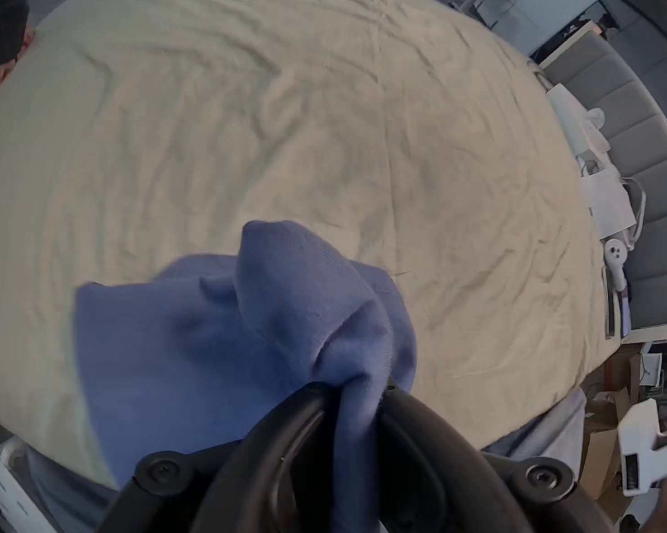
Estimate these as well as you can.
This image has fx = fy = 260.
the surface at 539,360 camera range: 23.5 cm
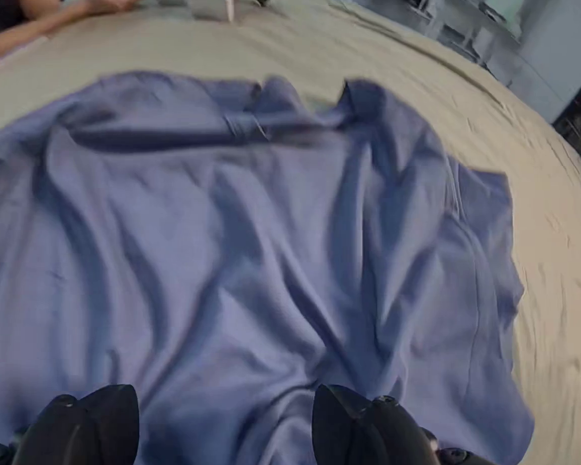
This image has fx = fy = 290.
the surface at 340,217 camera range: 20.0 cm
